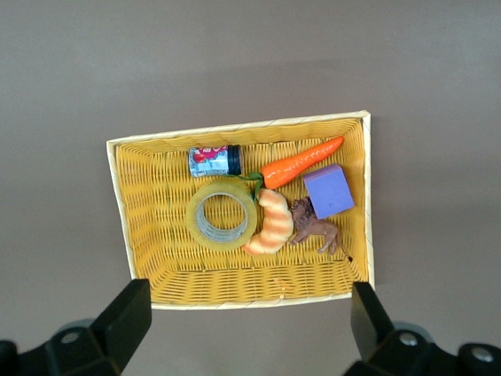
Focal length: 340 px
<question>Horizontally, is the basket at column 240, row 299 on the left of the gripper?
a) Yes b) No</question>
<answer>a)</answer>
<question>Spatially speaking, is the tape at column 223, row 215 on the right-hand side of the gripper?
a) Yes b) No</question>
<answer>b)</answer>
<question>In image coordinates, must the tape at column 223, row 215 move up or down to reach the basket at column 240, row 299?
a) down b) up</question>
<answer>a)</answer>
